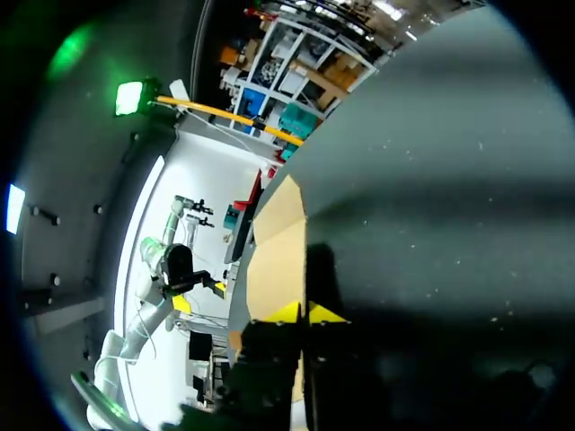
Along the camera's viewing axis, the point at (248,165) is 345.3cm out.
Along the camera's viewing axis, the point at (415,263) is 10.5cm out.
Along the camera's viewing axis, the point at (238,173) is 333.8cm out.
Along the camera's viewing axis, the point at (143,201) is 230.0cm out.
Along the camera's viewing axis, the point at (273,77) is 190.4cm out.
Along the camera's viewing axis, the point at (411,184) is 12.5cm out.
